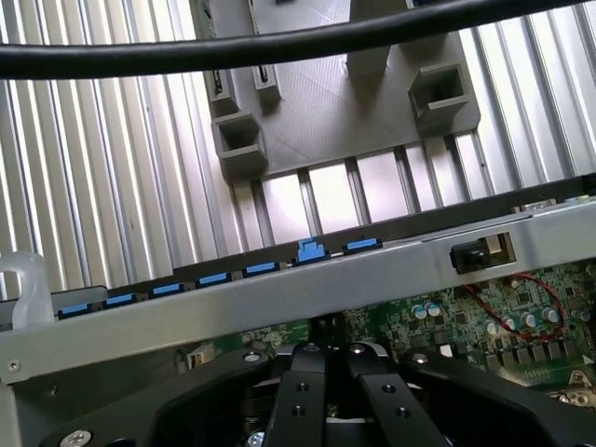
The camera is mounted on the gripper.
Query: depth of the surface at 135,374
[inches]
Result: ~8.2 in
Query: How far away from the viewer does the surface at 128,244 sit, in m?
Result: ~0.309 m
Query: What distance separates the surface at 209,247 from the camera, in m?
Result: ~0.302 m
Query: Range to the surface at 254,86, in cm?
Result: ~29.9 cm
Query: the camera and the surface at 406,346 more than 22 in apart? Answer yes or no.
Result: No
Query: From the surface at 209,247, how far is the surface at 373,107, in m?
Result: ~0.174 m
